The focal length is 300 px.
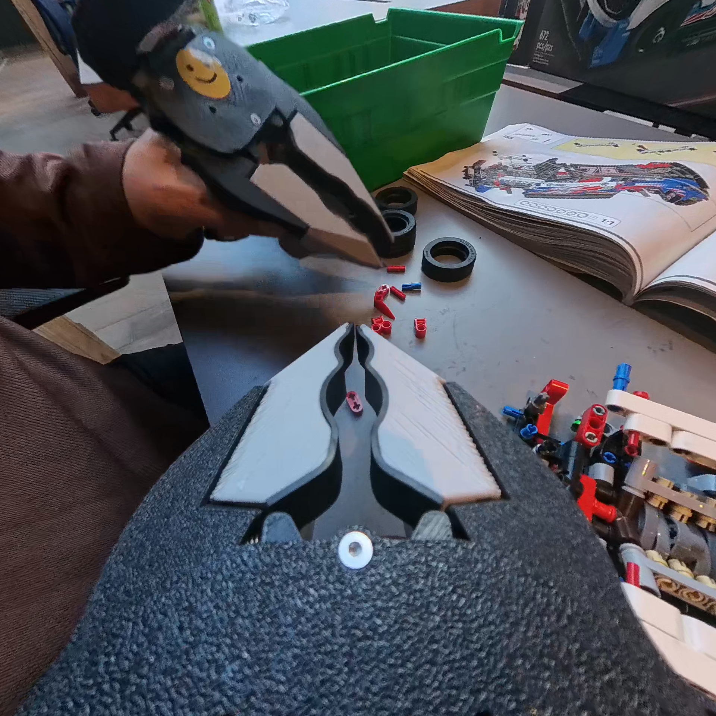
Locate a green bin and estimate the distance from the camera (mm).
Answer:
(387,97), 268 mm

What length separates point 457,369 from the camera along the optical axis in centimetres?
20.2

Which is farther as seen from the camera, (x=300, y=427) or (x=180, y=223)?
(x=180, y=223)

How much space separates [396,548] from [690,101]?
62.3 cm

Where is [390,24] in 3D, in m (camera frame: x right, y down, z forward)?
(0.043, -0.449, 0.405)

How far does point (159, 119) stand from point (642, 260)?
0.990 feet

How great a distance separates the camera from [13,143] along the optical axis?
2.610 meters

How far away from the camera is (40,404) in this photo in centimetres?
16.9

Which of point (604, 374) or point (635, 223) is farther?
point (635, 223)

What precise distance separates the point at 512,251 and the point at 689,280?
0.113 metres

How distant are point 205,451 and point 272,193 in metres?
0.156

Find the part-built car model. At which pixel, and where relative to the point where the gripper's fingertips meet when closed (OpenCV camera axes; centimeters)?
[619,465], offset (11.9, 6.3, -1.6)

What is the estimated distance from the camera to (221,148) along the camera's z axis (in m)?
0.159

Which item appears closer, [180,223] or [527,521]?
[527,521]

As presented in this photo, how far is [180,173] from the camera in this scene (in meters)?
0.186

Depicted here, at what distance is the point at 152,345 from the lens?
115.7 cm

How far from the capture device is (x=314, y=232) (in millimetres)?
188

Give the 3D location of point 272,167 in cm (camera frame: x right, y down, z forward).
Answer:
(-5.0, -11.2, 17.7)

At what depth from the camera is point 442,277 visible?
0.246m
